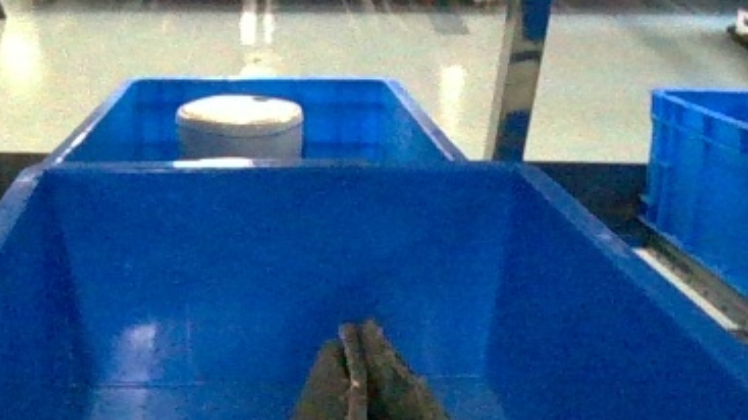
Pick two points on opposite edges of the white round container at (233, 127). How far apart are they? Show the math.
Physical size ≈ 13.9 cm
Edge pixels: (178, 127), (302, 127)
Apparent size = 302 - 178 = 124 px
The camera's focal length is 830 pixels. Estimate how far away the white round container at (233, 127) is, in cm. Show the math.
Depth = focal length * physical size / apparent size = 830 * 13.9 / 124 = 93.0 cm
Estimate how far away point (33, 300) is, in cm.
50.4
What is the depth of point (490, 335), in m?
0.611
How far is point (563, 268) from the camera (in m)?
0.500
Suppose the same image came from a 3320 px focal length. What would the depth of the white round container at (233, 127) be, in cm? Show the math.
Depth = focal length * physical size / apparent size = 3320 * 13.9 / 124 = 372.2 cm
